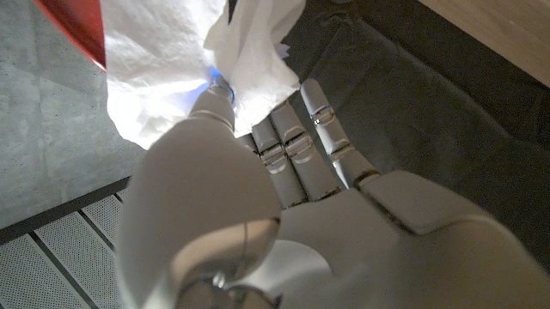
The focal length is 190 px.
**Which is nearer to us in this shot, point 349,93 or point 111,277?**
Point 349,93, I think.

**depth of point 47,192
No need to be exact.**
Roughly 101 cm.

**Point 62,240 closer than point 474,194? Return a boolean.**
False

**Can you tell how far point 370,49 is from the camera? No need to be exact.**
Point 370,49 sits about 41 cm away.

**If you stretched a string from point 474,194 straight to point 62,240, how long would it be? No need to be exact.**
Somewhere around 174 cm.

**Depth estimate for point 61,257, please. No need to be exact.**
The depth is 101 cm.

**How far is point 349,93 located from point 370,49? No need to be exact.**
Somewhere around 9 cm.

